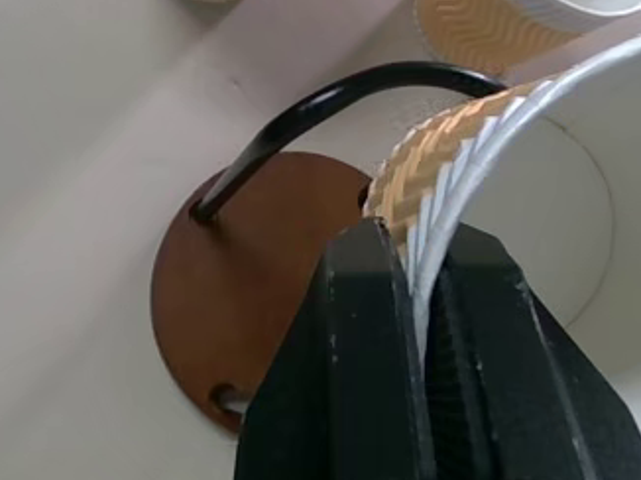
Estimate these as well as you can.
distance the point at (234,117) and the point at (56,152)
I need it in cm. Number only.
=> 6.7
distance the point at (315,48) and the point at (172,370)
I need it in cm. Number only.
=> 13.8
distance the point at (368,246) and the point at (132,176)
I need it in cm. Number only.
=> 21.8
Need depth of the point at (22,384) from the camera. I need it in cm. Number only.
=> 26.2
Guess how far the point at (172,370) is from the lens. I need it in cm. Number only.
=> 27.0
i need the depth for the point at (56,152)
I need it in cm. Number only.
=> 27.4
Need depth of the point at (315,48) from the camera. I need it in cm. Number only.
=> 31.2
